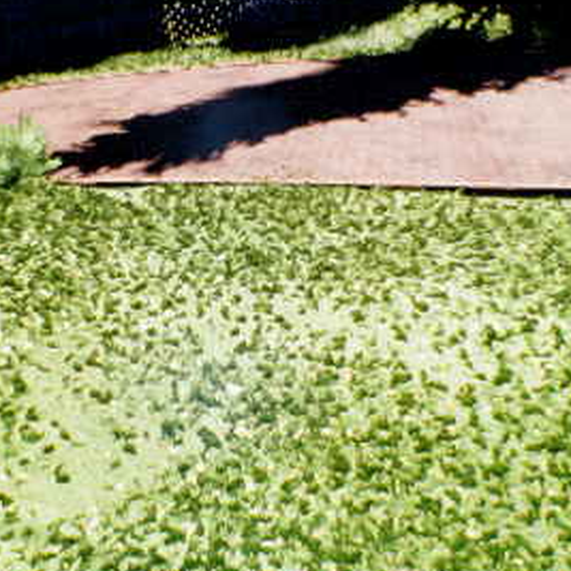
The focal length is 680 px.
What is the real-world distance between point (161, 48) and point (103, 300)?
18667 millimetres

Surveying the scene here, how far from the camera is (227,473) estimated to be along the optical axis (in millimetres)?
5077

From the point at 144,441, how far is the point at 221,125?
962 centimetres

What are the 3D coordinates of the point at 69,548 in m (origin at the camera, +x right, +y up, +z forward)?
(-1.42, -1.70, 4.44)

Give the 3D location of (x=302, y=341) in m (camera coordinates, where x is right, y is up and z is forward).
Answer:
(0.13, -0.52, 6.68)

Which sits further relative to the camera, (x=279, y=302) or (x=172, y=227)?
(x=172, y=227)

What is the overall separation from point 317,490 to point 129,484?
1351 millimetres

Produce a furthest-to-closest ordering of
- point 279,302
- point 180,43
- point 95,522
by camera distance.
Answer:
point 180,43
point 279,302
point 95,522

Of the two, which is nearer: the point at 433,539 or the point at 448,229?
the point at 433,539

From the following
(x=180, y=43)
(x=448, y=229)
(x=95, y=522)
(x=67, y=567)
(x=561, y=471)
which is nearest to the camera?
(x=67, y=567)

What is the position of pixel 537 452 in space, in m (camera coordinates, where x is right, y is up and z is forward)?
(1.80, -1.19, 5.30)

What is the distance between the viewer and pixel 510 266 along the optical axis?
7945mm

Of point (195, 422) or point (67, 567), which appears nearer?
point (67, 567)

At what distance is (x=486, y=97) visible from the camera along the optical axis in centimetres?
1478

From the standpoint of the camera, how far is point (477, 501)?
15.8 ft

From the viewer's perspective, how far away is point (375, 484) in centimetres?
492

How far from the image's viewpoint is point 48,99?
1822 centimetres

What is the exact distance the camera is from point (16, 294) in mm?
6941

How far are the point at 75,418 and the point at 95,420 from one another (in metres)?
0.17

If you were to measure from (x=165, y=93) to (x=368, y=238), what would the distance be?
10.4 m

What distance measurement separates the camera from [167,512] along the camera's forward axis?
4.70 metres

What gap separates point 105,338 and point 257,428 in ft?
6.37

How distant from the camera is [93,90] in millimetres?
18543
